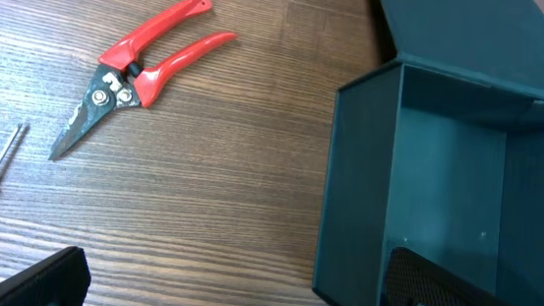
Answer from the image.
[request] To grab the box at <439, 189>, should the gripper move toward the left or right side of the image?
[reply] right
[request] Should the operator aim the camera further right or left to frame the box at <439, 189> in the middle?
[reply] right
[request] If a vertical line through the gripper splits the frame and I delete the piece holding the pliers at <126, 85>, is it the right or left piece that gets deleted?
[reply] left
